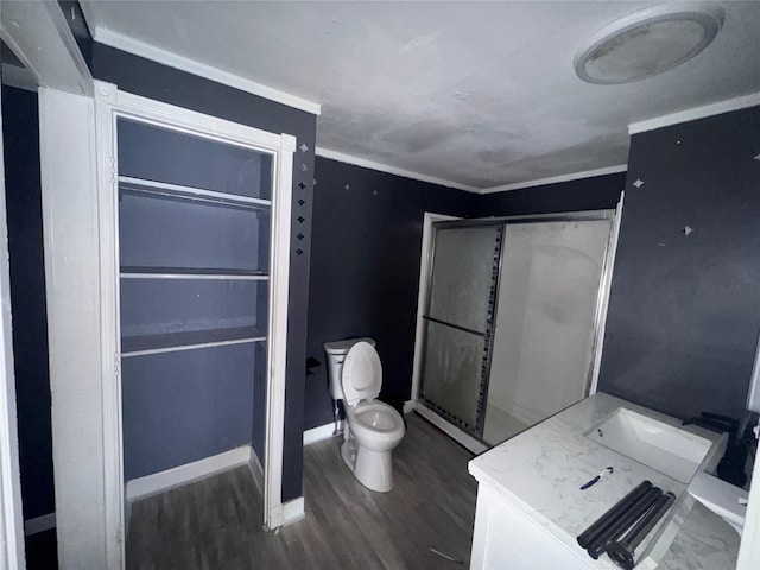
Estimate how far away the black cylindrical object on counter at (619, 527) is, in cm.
82.3
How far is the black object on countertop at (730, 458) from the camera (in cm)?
105.9
